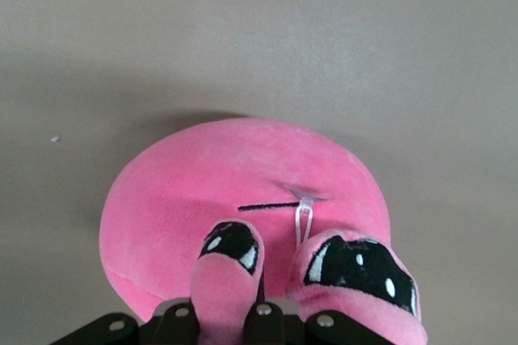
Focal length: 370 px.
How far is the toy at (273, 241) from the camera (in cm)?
21.5
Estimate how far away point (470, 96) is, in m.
0.343
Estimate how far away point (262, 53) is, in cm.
32.0
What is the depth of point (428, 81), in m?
0.336
